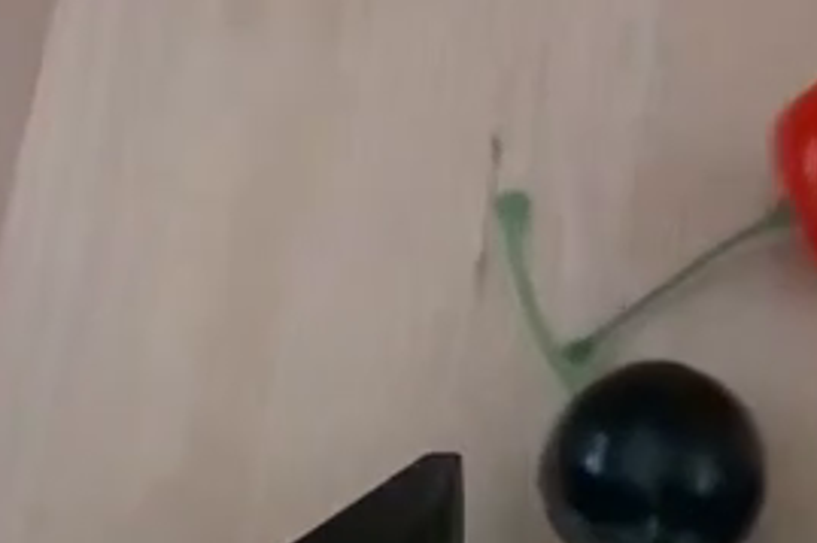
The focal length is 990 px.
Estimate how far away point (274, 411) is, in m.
0.133
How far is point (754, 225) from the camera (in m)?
0.124
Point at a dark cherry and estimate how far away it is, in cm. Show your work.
Pixel: (654, 456)
Endpoints: (549, 507), (756, 438)
Apparent size = sqrt((756 - 549)**2 + (507 - 438)**2) = 218 px
Physical size ~ 2.4 cm
Depth = focal length * physical size / apparent size = 990 * 2.4 / 218 = 10.9 cm
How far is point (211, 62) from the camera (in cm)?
14.3
